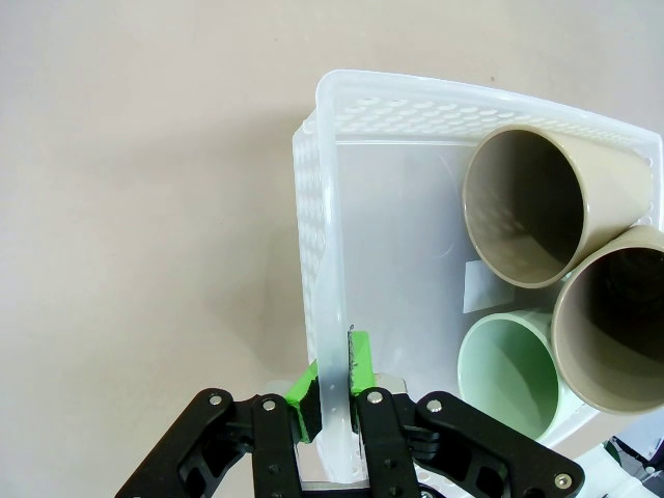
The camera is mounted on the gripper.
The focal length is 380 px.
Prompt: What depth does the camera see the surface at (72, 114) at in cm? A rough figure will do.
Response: 19 centimeters

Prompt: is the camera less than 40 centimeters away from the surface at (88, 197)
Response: yes

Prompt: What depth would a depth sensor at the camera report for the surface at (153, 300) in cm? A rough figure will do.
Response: 23 centimeters

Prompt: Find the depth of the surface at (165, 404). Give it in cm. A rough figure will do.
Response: 24 centimeters

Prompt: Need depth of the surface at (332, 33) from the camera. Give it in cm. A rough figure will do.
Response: 21 centimeters

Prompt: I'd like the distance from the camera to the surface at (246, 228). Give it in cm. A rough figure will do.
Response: 23 centimeters

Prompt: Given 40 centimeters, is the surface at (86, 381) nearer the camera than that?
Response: yes

